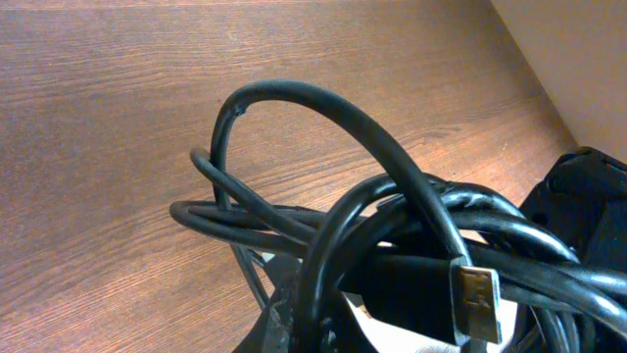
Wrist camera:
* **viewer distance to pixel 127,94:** 33.6cm
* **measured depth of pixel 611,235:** 11.4cm
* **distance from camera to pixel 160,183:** 31.9cm
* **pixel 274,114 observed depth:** 40.6cm
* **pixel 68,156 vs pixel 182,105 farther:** pixel 182,105
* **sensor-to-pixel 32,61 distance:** 30.8cm
